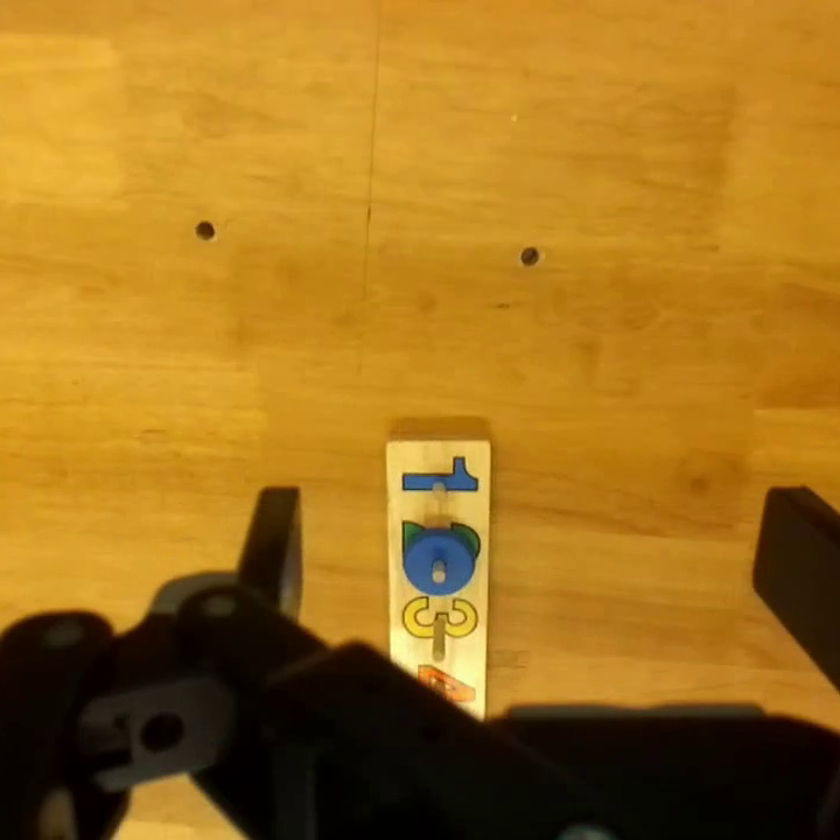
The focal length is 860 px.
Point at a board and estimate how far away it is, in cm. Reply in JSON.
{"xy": [440, 480], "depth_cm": 44.8}
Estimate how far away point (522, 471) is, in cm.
45.2
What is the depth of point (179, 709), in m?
0.111
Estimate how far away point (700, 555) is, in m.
0.459
